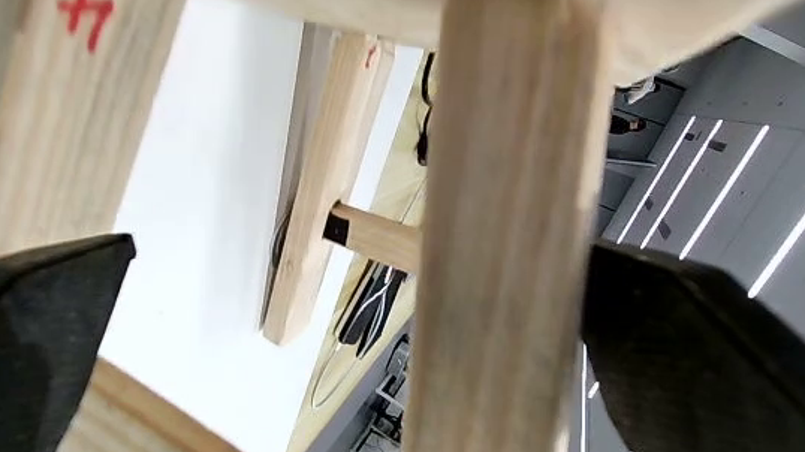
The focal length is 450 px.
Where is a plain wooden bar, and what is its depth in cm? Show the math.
Location: (500, 282)
Edges: (420, 261), (584, 276)
Apparent span = √((584 - 420)² + (276 - 261)²) = 165 px
Physical span ≈ 2.4 cm
Distance = focal length · physical span / apparent span = 450 · 2.4 / 165 = 6.5 cm
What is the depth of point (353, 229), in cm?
27.0
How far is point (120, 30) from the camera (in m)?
0.108
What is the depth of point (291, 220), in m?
0.282
